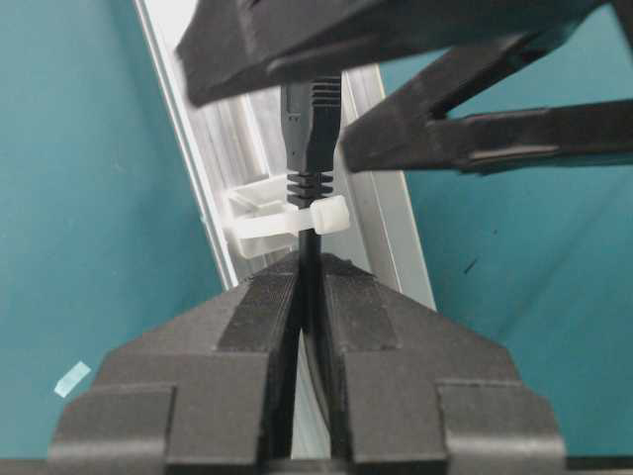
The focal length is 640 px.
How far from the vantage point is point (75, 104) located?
0.188 meters

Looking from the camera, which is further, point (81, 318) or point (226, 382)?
point (81, 318)

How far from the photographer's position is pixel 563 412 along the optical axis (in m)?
0.258

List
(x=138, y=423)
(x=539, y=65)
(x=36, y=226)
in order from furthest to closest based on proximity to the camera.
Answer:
(x=539, y=65), (x=36, y=226), (x=138, y=423)

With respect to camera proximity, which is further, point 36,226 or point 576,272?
point 576,272

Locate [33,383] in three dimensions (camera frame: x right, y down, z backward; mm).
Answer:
(-85, 41, -195)

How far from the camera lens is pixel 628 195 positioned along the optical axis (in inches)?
9.92

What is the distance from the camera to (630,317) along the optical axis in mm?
261

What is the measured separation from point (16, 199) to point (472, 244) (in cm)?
15.3

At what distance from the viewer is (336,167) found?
0.627 ft

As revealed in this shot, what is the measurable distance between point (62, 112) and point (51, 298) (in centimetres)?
5.5

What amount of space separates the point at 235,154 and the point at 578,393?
0.568 feet

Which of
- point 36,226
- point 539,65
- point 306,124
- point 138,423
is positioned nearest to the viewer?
point 138,423

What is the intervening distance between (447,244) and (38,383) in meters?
0.143

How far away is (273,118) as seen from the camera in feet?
0.604

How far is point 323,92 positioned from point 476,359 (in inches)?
2.24

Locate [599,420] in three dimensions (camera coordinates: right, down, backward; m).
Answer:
(0.118, 0.071, -0.265)

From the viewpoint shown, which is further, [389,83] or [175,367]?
[389,83]

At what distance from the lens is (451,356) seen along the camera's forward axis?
0.087m

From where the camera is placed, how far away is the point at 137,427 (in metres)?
0.078

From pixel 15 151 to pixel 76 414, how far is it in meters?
0.130

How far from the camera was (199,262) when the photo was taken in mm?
205

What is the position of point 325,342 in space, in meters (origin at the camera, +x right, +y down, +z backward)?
(0.003, 0.020, -0.131)
